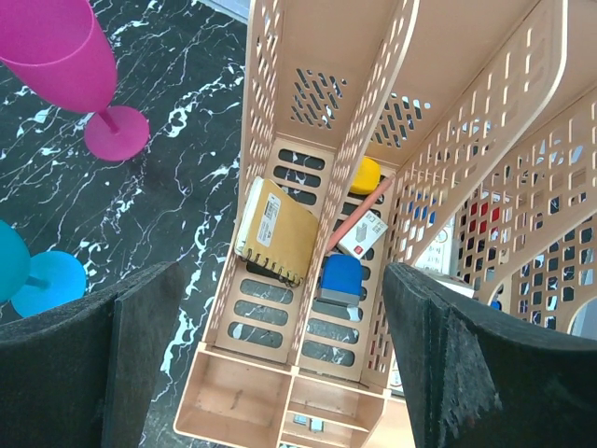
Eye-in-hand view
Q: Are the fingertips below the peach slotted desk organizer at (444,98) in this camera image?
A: yes
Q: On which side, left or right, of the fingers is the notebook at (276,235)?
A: left
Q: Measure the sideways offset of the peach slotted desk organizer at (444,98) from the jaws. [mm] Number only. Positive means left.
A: -139
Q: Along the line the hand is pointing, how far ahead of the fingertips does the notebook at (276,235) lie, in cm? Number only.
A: 14.3
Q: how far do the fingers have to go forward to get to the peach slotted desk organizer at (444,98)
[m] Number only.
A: 0.206
